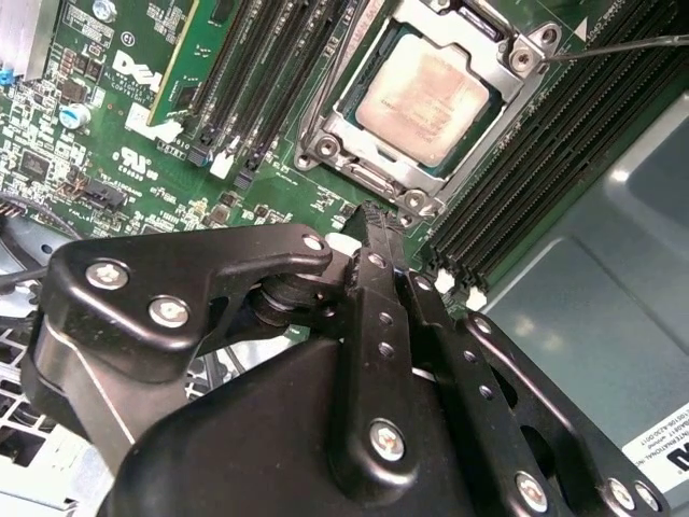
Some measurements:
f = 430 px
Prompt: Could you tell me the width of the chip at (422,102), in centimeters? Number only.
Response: 4.3

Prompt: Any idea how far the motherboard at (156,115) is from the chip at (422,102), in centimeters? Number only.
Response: 10.0

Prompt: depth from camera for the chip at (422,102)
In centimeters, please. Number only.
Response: 16.9

